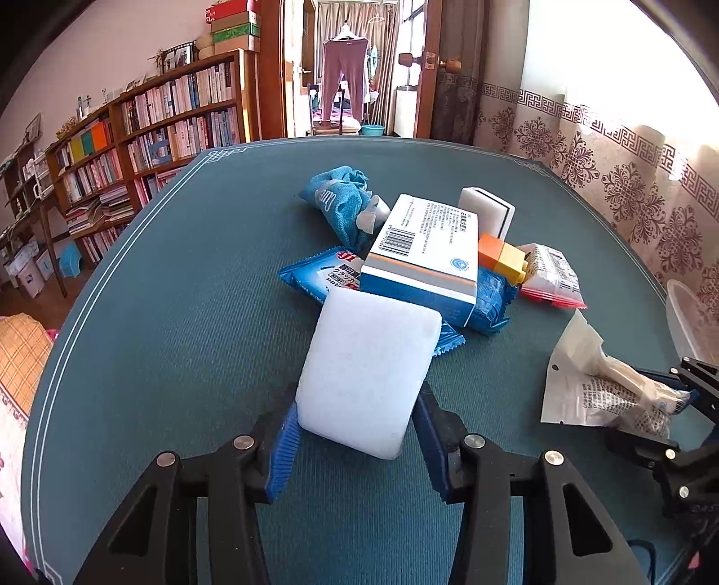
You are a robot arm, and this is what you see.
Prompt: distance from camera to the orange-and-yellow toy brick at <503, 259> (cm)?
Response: 17.9 cm.

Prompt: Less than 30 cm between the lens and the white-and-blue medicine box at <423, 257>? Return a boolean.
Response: True

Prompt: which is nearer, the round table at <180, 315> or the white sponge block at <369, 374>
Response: The white sponge block.

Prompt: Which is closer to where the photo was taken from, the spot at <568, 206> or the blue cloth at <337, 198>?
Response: The blue cloth at <337, 198>.

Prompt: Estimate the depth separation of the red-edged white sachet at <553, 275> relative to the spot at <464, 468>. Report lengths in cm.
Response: 11.1 cm.

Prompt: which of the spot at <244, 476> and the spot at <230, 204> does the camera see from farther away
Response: The spot at <230, 204>.

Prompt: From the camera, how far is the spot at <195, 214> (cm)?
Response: 26.7 cm.

